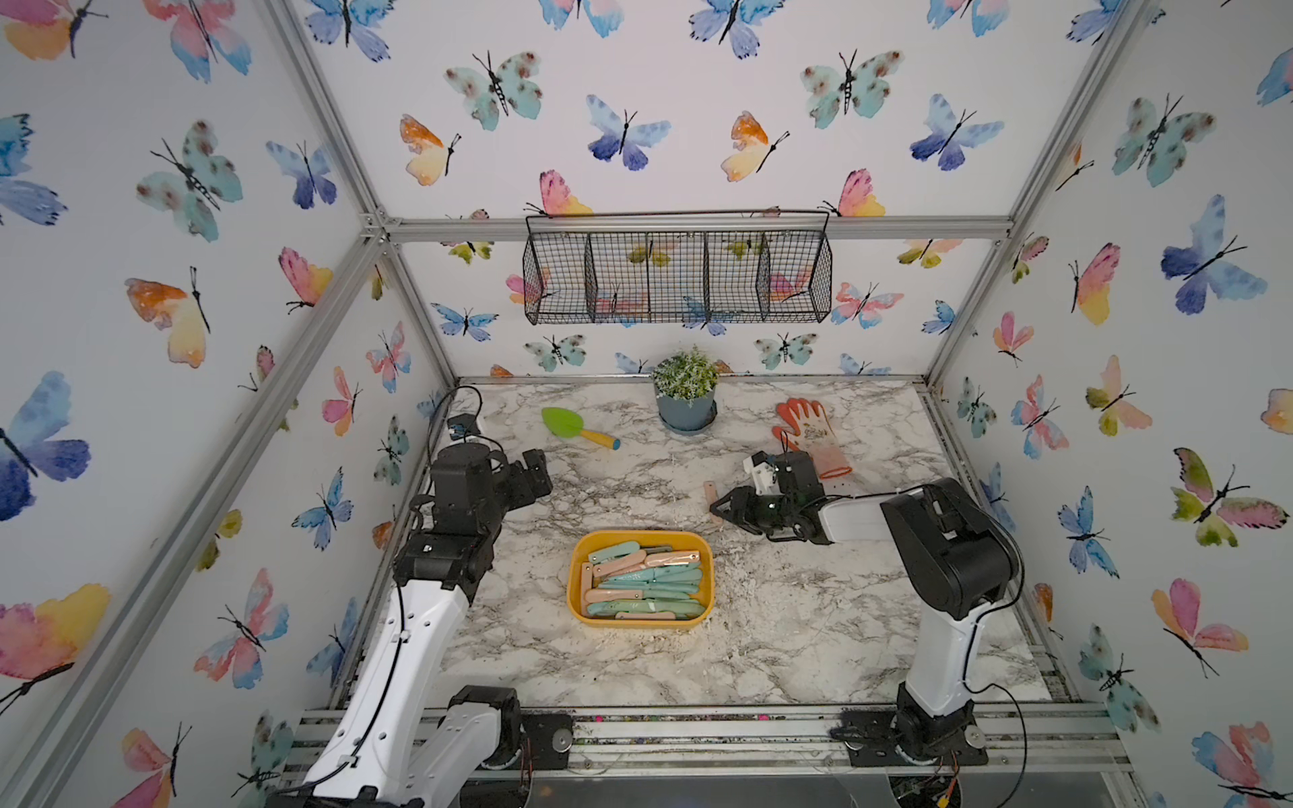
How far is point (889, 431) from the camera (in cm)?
113.6
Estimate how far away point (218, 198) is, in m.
0.654
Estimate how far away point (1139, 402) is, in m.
0.733
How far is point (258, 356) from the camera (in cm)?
71.8
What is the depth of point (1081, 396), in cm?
81.3
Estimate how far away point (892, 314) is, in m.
1.131
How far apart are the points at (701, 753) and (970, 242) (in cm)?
103.7
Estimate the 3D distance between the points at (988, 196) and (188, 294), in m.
1.242
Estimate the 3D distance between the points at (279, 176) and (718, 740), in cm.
106.9
